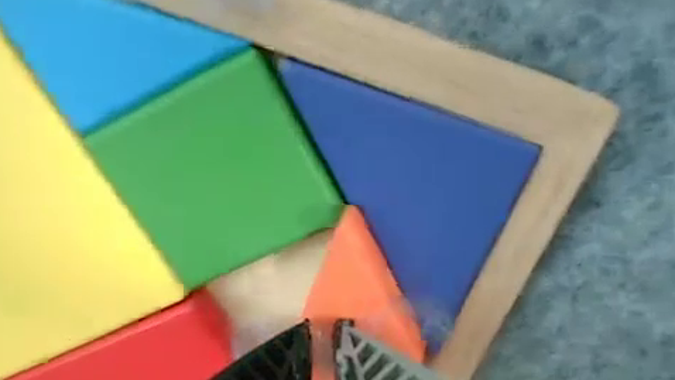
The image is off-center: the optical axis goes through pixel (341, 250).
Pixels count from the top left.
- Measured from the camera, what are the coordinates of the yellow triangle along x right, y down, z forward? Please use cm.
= -5.6, 0.3, 12.1
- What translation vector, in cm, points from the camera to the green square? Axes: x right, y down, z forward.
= -2.2, -1.5, 11.1
